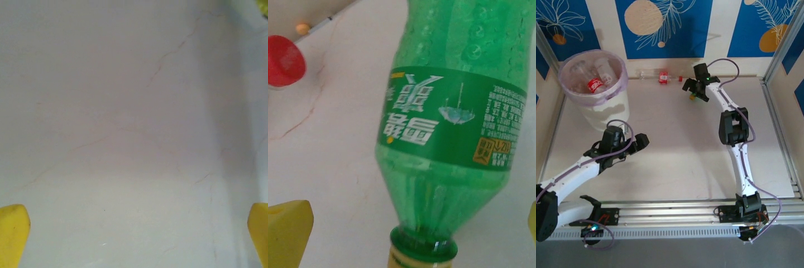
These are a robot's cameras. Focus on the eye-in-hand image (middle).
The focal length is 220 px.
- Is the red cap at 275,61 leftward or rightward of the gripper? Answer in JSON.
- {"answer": "left"}
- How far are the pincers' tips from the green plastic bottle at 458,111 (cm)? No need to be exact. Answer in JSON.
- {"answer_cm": 5}
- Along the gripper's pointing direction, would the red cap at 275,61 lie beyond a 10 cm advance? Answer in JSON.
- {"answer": false}
